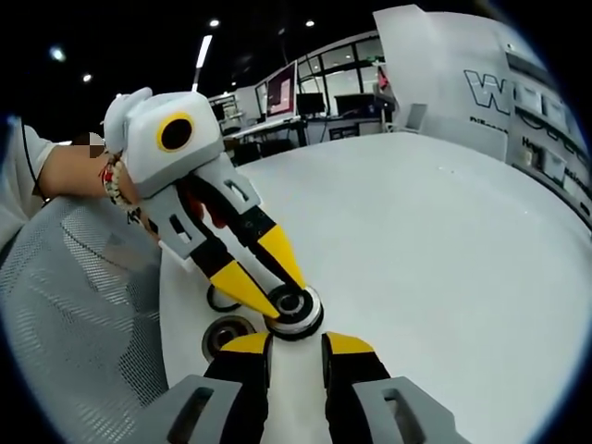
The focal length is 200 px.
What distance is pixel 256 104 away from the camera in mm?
4341

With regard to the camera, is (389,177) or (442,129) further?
(442,129)

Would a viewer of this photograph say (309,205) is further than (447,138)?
No

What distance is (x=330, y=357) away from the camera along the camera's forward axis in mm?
78

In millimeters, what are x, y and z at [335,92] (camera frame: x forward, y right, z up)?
(3025, 746, 2894)

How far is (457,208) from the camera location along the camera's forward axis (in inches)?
8.64

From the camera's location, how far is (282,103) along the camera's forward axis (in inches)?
25.73

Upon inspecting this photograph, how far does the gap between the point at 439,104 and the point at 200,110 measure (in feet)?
7.430

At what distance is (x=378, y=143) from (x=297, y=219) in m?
0.549

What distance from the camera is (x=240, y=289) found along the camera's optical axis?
0.114 m

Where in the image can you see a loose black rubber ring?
(222, 299)

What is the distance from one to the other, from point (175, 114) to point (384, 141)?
0.739m

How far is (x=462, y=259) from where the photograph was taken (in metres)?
0.148

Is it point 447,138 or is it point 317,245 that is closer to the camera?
point 317,245

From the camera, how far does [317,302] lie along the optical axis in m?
0.128

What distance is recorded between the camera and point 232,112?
164.31 inches

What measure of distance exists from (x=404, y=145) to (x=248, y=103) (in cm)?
522.2

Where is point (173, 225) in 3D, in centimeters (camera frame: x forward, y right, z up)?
(12.1, -9.0, 0.9)
